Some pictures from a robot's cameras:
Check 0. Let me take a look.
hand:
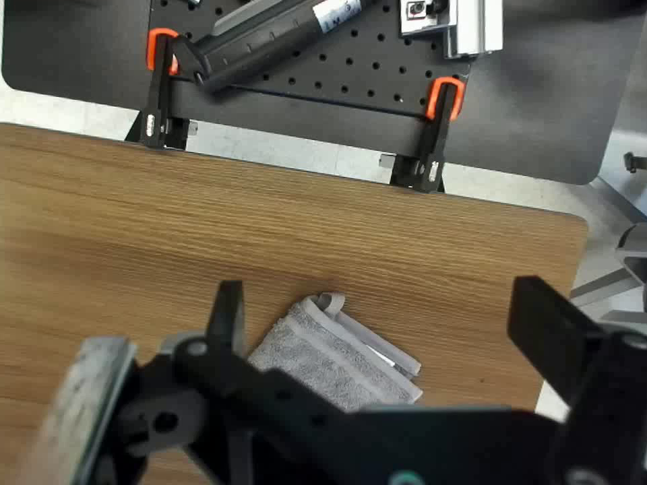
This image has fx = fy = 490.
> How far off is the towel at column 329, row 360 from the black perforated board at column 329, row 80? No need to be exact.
295 mm or so.
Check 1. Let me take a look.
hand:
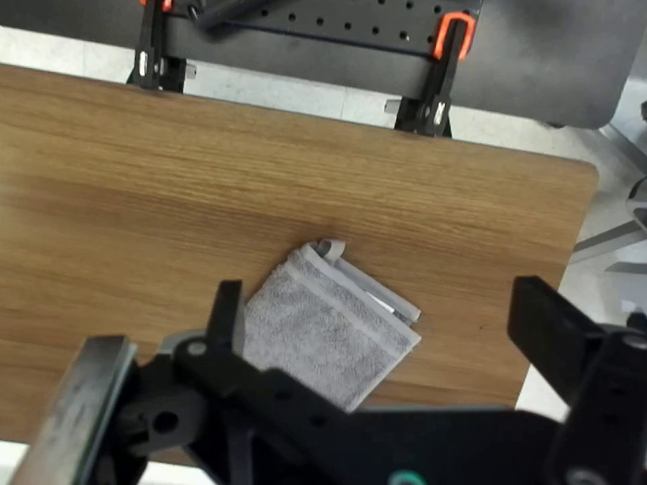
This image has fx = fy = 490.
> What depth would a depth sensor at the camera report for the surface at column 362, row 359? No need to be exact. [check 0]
Somewhere near 542 mm.
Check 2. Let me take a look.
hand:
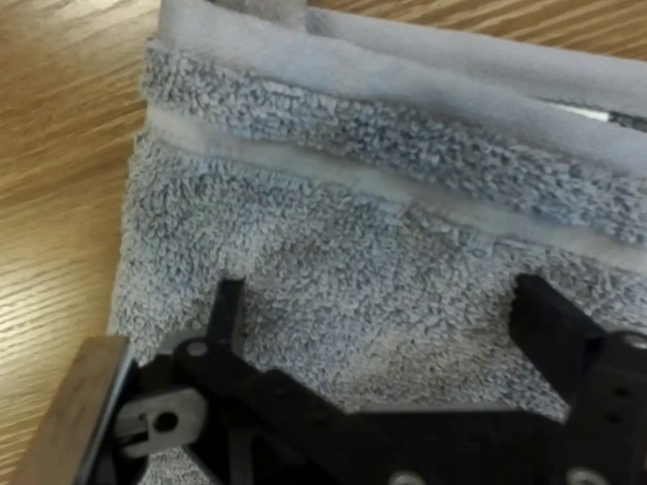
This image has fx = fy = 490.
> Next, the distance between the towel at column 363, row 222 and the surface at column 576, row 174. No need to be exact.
I get 61 mm.
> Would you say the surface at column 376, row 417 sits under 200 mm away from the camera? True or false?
true
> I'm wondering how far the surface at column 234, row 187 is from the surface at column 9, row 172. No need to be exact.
Around 75 mm, point to point.
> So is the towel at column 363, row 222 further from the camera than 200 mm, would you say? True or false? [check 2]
false
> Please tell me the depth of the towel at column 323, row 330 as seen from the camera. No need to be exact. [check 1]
It's roughly 549 mm from the lens.
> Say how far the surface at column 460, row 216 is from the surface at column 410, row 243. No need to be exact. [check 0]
Approximately 58 mm.
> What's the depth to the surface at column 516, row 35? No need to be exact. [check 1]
478 mm or so.
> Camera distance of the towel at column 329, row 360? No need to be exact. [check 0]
It's about 545 mm away.
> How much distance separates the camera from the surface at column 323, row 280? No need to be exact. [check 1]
Looks like 529 mm.
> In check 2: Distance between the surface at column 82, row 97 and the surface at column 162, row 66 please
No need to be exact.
Roughly 30 mm in a straight line.
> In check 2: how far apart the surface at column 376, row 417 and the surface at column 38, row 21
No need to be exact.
Roughly 143 mm in a straight line.
